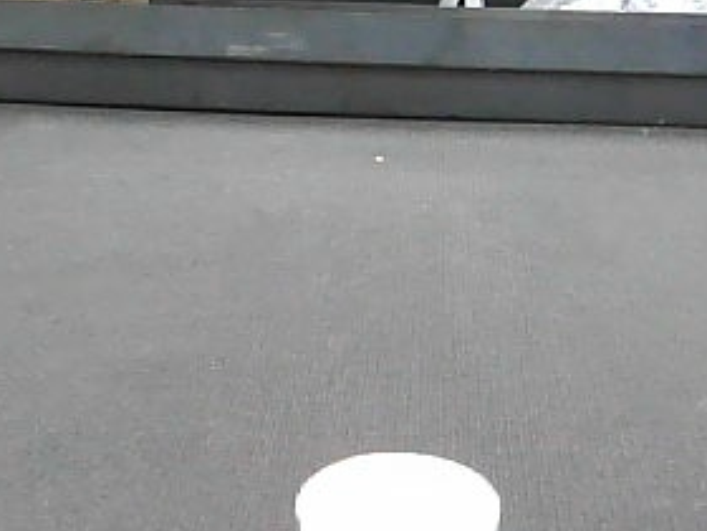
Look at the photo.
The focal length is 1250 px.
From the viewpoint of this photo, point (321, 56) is 91.2 centimetres away.
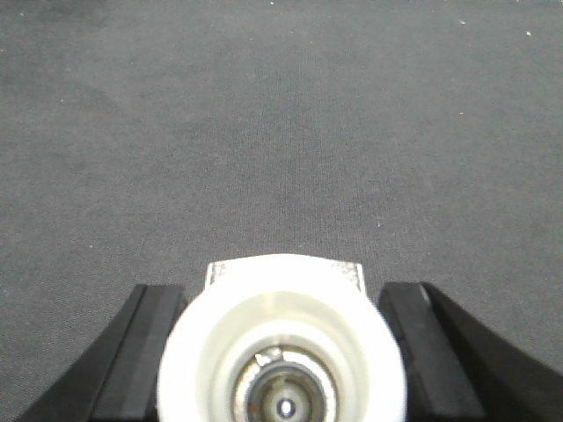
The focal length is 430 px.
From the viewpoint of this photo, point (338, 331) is 9.4 centimetres away.
